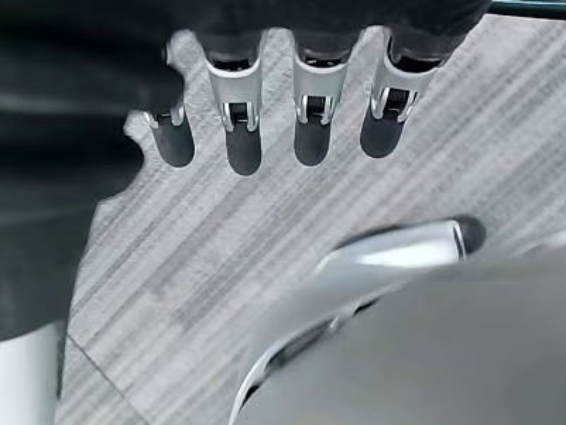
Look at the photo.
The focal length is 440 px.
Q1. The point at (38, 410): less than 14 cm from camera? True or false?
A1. true

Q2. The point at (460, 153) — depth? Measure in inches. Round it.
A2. 22

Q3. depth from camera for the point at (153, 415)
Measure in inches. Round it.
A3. 24

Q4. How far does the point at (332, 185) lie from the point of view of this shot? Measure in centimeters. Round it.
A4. 57

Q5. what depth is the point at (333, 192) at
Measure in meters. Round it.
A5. 0.57

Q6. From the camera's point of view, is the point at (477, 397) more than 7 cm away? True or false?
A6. true

